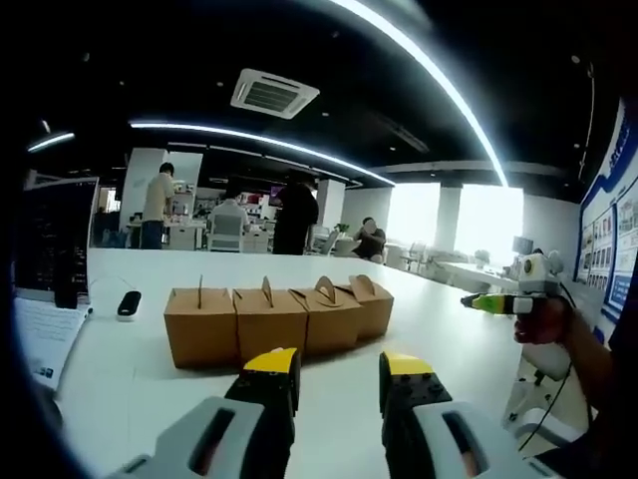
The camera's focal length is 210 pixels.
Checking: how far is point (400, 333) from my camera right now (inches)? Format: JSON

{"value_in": 16.5}

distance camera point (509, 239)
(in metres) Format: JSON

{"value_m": 3.153}

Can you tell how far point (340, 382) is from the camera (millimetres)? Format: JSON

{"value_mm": 250}

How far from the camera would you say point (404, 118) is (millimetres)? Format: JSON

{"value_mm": 2519}

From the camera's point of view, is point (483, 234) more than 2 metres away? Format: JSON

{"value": true}

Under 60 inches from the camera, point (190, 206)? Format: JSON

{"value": false}

